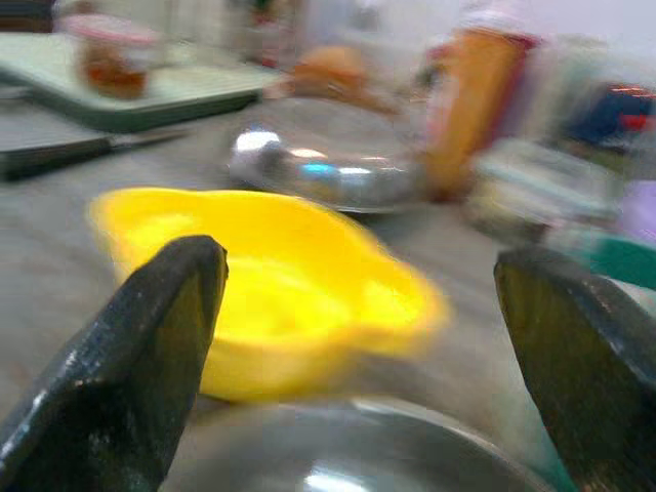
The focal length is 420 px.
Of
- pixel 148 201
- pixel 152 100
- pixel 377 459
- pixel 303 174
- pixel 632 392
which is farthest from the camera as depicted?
pixel 152 100

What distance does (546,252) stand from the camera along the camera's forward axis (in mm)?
88

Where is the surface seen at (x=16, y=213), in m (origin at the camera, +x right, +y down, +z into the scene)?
(-0.184, -0.017, 0.243)

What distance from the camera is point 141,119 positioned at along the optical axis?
390mm

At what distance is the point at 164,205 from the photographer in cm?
19.4

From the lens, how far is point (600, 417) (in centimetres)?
6.4

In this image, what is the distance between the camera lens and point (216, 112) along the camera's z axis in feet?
1.588

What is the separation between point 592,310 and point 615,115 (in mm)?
502

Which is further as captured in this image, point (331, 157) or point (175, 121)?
point (175, 121)

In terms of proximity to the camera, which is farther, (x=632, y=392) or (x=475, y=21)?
(x=475, y=21)

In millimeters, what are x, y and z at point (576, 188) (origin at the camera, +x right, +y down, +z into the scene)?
(198, -43, 328)

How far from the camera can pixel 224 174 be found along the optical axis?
0.354 m

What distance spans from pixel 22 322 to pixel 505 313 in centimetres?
19.4

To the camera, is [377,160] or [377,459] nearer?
[377,459]

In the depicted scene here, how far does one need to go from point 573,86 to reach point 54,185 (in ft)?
1.840

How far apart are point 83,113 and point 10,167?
123 millimetres

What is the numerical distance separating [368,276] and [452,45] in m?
0.264

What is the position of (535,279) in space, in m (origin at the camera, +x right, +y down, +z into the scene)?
(0.041, 0.007, 0.081)

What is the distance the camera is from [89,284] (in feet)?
0.678

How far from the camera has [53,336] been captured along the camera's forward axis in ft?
0.578

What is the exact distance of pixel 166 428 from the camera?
68 mm

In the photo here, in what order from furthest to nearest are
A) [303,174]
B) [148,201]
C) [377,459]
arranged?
1. [303,174]
2. [148,201]
3. [377,459]

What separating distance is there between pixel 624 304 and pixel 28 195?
311 millimetres
